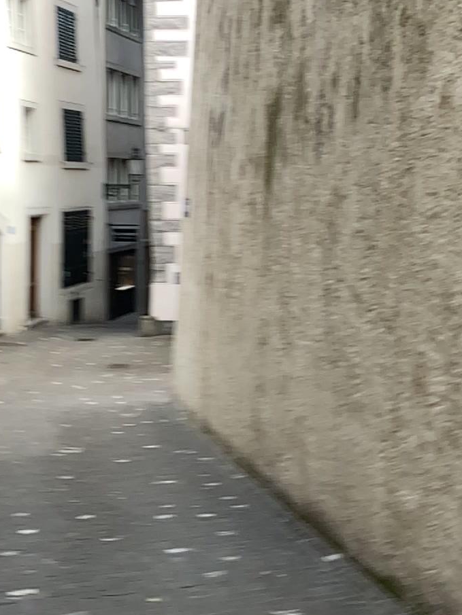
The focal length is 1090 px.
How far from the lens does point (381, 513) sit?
5021mm

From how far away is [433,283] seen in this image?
4.36m

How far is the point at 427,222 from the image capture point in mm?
4432

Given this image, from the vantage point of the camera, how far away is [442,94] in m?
4.27

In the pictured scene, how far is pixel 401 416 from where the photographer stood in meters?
4.74
